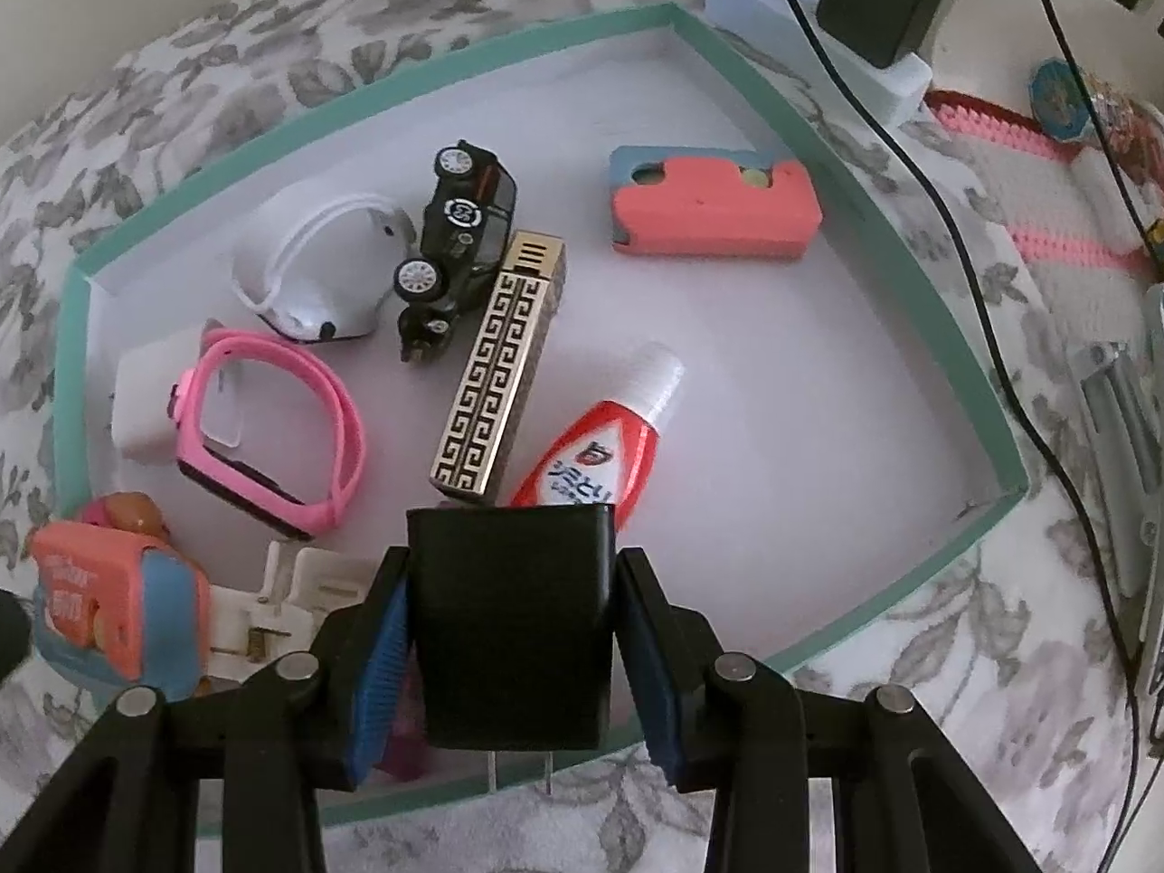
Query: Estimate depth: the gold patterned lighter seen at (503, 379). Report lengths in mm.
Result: Around 148 mm.
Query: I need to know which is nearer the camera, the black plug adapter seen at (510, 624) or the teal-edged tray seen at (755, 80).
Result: The black plug adapter.
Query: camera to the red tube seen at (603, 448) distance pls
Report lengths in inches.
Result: Around 5.5 in.
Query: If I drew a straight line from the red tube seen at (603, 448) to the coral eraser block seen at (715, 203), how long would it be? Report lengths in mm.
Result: Around 88 mm.
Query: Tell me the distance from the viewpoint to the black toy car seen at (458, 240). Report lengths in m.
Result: Around 0.154 m.
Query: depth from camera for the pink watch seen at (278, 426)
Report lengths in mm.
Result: Around 177 mm.
